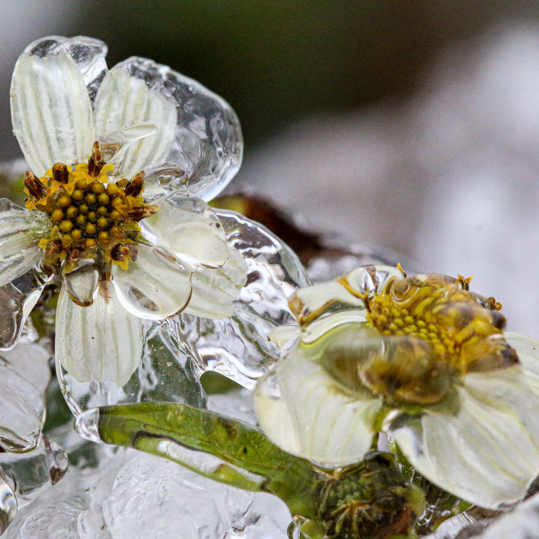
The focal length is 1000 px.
The width of the white daisy flower @ (x=102, y=209) is 2.8 centimeters.
At its longest, the yellow flower center @ (x=443, y=320) measures roughly 1.2 centimeters.
The actual distance between the white daisy flower @ (x=102, y=209) and the yellow flower center @ (x=443, y=320) is close to 3.1 centimeters.
